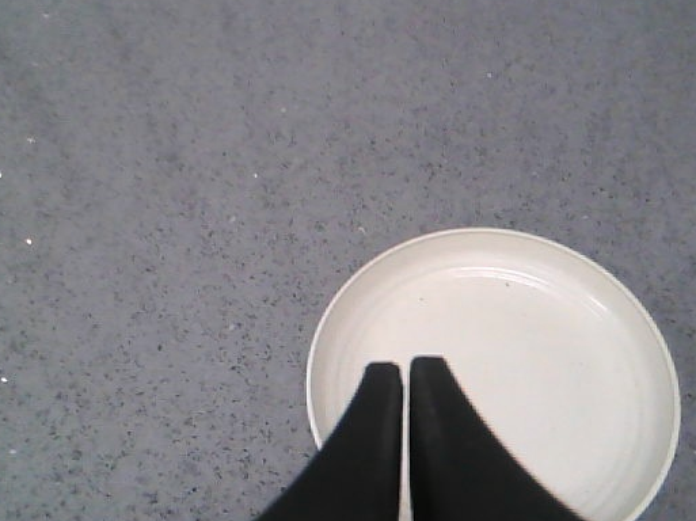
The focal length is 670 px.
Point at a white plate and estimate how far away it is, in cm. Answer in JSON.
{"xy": [558, 356], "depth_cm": 38.8}
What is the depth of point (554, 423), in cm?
36.2
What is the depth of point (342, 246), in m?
0.455
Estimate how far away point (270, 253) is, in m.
0.454
